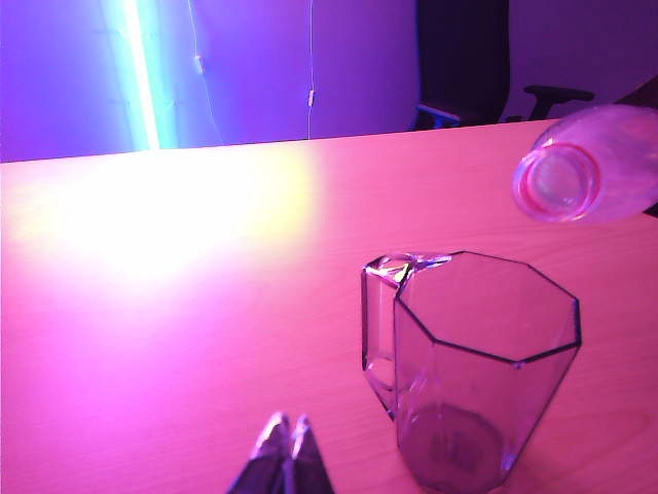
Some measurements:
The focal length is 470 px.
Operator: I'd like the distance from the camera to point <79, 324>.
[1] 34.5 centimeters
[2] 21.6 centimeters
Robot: 1
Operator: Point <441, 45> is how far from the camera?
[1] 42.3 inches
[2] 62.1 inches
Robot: 2
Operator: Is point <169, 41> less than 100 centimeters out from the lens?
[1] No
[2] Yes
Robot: 1
